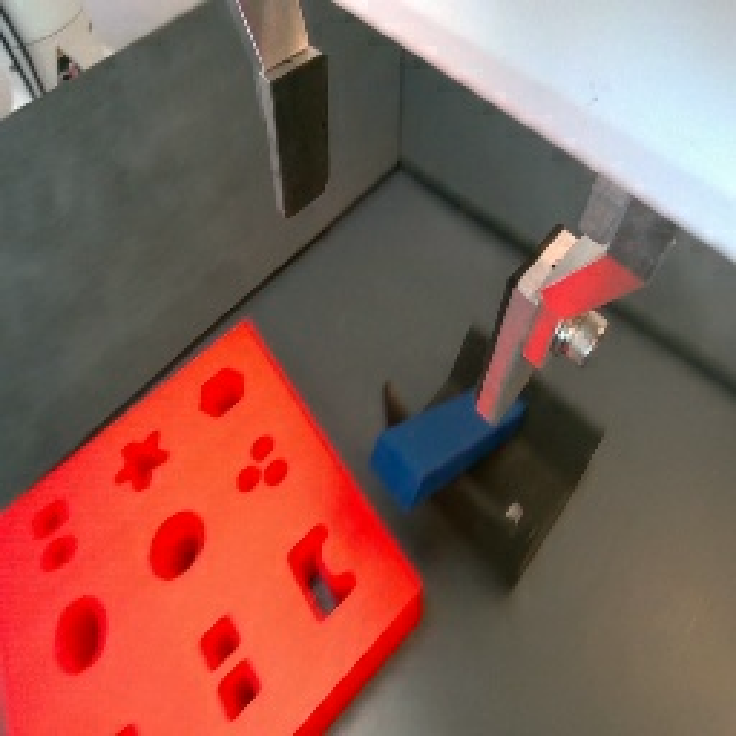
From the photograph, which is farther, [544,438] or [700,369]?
[700,369]

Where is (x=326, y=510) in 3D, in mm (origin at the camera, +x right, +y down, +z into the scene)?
(-22, 70, 305)

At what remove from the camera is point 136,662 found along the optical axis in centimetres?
27.2

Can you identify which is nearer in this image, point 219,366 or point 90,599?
point 90,599

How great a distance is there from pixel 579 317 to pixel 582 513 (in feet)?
0.904

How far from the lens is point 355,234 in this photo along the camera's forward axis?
508 mm

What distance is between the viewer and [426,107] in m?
0.526

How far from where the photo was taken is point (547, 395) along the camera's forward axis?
1.126 feet

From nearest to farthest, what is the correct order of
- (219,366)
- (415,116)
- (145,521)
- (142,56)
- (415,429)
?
(415,429) → (145,521) → (219,366) → (142,56) → (415,116)

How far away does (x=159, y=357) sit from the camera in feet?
1.434

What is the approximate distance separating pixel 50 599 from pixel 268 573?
15.0 centimetres

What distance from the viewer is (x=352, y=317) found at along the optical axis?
451mm

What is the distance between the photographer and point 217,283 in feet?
1.505

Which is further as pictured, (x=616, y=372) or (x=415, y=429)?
(x=616, y=372)

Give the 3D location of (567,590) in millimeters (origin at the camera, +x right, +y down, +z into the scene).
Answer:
(145, 114, 310)

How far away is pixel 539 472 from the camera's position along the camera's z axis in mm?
345

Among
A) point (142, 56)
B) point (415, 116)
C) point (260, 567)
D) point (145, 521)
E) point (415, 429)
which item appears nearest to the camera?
point (415, 429)

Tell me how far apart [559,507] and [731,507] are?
122mm

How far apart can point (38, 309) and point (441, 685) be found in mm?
403

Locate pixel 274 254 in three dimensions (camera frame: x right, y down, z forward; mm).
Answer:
(-91, -94, 484)

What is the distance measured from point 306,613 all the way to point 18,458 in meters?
0.294

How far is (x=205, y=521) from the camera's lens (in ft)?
1.020

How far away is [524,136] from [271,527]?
0.380m
